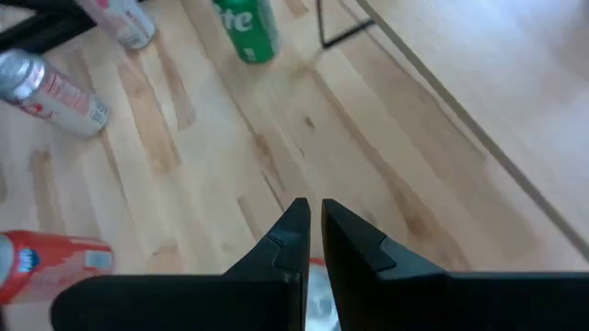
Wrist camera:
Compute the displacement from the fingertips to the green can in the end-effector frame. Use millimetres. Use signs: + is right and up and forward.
-67, +96, +286

